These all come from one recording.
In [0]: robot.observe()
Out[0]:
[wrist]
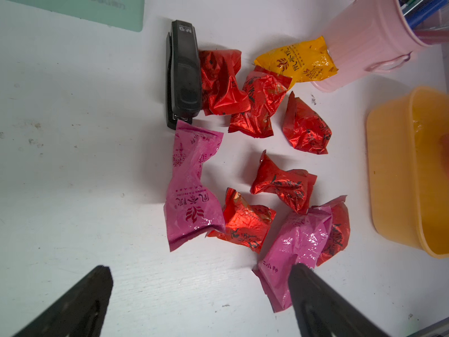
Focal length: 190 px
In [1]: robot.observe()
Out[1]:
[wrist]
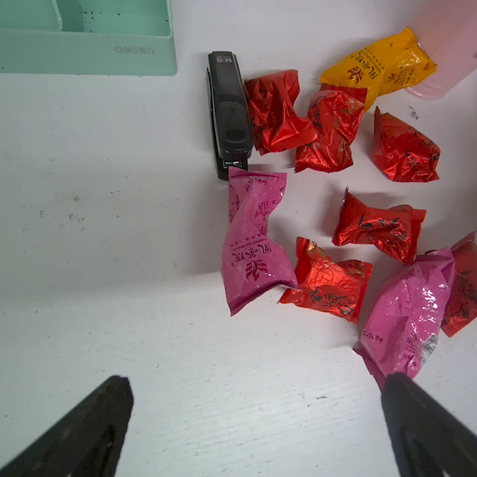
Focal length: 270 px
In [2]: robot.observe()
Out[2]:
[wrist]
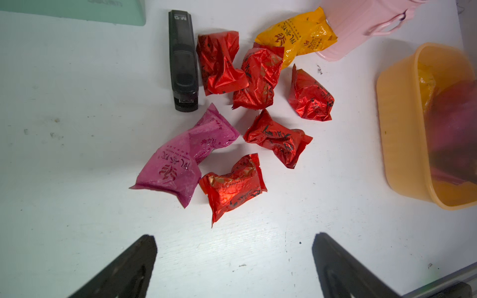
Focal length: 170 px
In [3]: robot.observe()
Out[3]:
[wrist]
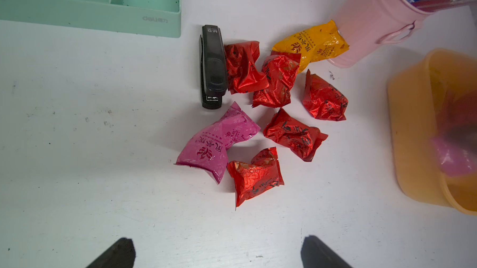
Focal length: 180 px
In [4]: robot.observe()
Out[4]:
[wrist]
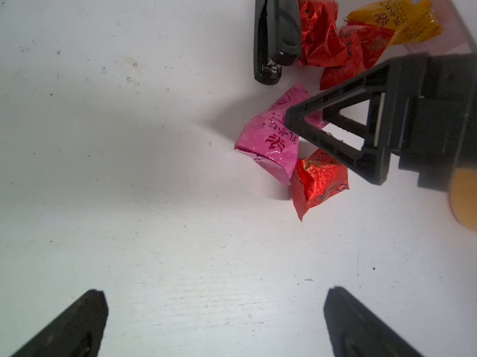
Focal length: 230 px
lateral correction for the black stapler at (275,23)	right
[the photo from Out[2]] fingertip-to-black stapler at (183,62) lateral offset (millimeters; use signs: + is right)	-57
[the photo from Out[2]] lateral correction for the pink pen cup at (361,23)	right
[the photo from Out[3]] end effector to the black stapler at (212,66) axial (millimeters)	179
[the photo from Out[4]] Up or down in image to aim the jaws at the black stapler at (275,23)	up
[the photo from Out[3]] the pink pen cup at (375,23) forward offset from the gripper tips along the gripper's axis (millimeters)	226
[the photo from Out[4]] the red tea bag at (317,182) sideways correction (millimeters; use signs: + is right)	90
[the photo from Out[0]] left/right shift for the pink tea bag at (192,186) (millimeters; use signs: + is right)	-9
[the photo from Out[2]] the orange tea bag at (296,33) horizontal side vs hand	right
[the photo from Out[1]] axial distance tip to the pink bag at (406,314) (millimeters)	103
